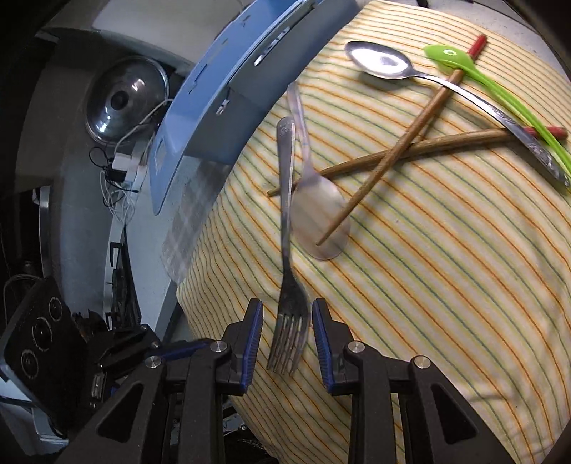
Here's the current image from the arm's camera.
the depth at the pot lid? Give it in inches. Answer in a sentence. Answer "null" if you can't see it.
Answer:
The depth at the pot lid is 15.8 inches.
Tell me the distance from the viewpoint to the spot at pixel 306,332. Give it in inches. Answer in a sentence.
Answer:
From the viewpoint of this photo, the spot at pixel 306,332 is 5.0 inches away.
Say the depth of the spot at pixel 242,329. Give it in inches. Answer in a sentence.
Answer:
The image puts the spot at pixel 242,329 at a depth of 3.6 inches.
Find a striped cloth. Give the pixel, then the depth in inches. Answer "null" if you can't see it.
Answer:
445,285, 3.3 inches
In this photo, does the metal fork near 290,314 lie less than 10 inches from the point the shot was taken from? Answer "null" if you can't see it.
Answer:
Yes
